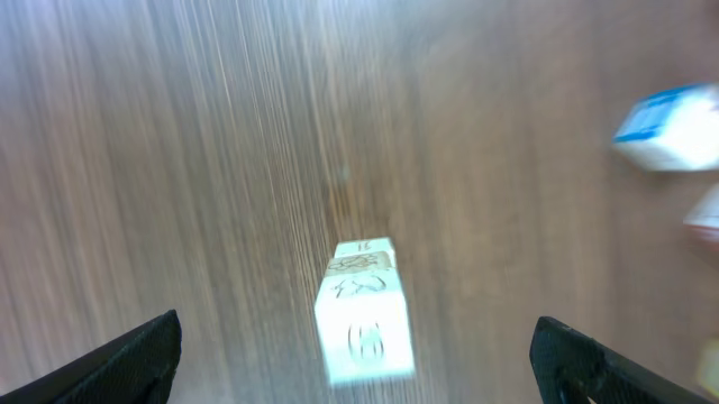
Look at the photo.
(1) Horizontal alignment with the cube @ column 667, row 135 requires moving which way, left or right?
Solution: Hmm, right.
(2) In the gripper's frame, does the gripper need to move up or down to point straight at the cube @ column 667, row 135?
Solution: You'd move up.
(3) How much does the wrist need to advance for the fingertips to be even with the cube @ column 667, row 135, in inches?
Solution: 4.2 inches more.
